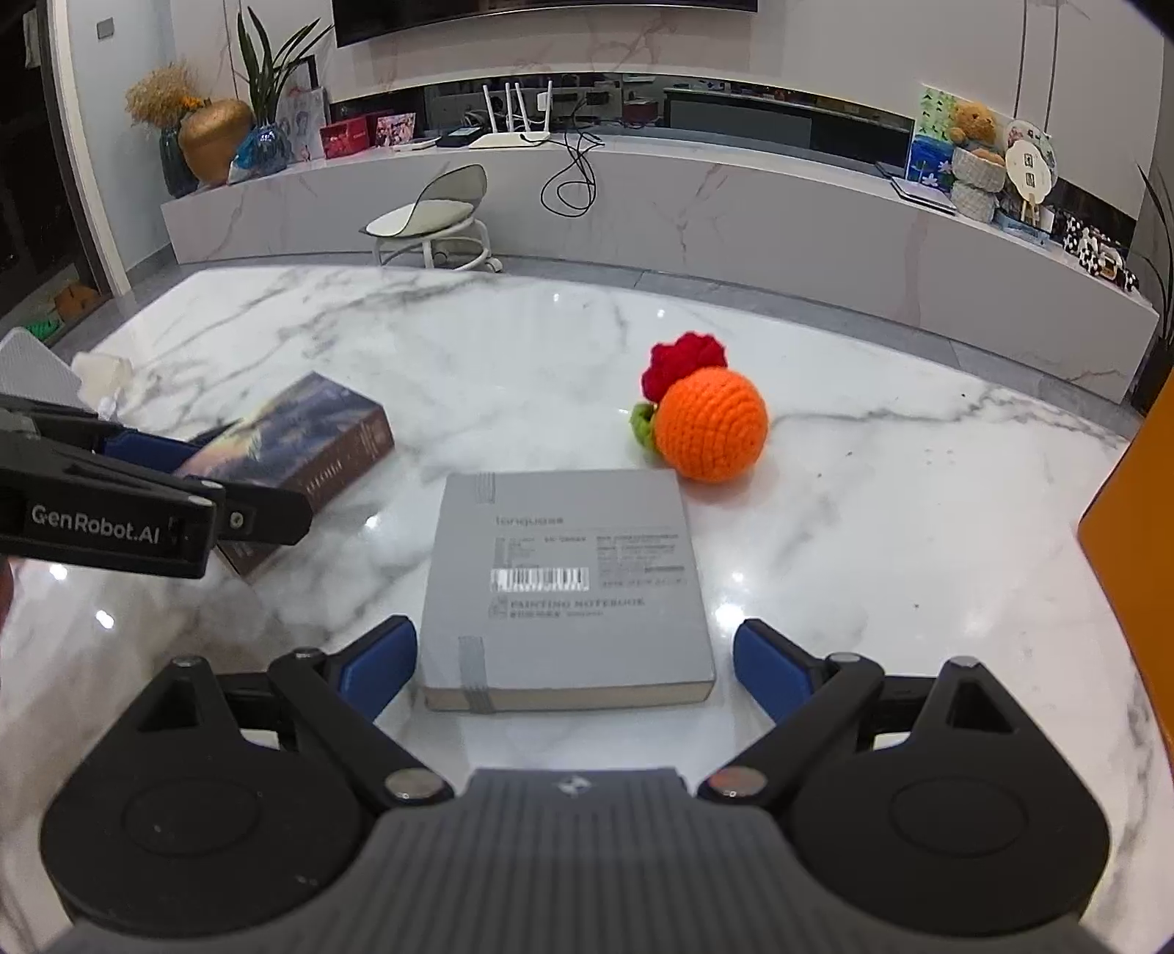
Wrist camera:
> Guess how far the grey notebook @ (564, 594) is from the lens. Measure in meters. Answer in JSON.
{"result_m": 0.16}
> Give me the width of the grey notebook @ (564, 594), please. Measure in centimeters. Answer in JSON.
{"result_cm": 8}
